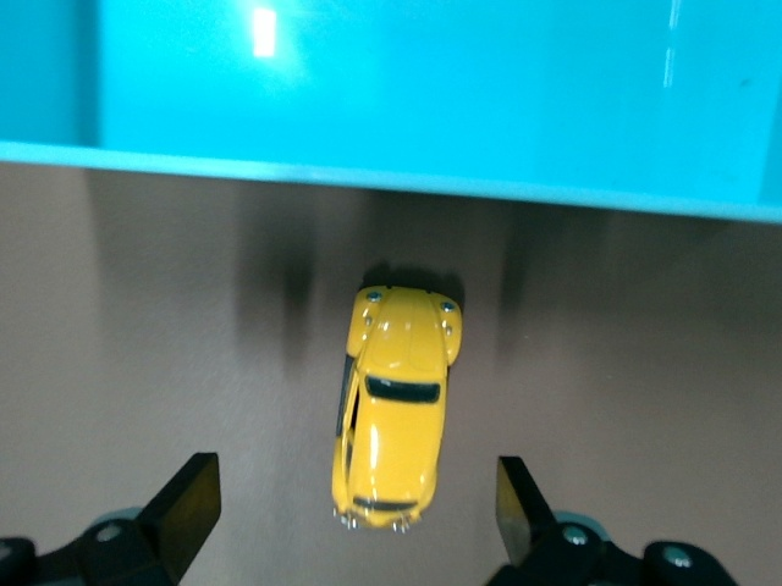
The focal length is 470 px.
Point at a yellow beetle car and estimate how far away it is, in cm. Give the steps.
Pixel: (394, 403)
Opposite edges: (371, 526), (413, 287)
Apparent size = √((413 − 371)² + (526 − 287)²) = 243 px
Physical size ≈ 9.2 cm
Distance from the camera = focal length × physical size ÷ apparent size = 470 × 9.2 ÷ 243 = 17.8 cm
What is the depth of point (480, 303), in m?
0.20
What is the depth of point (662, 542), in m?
0.10
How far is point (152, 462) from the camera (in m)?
0.20
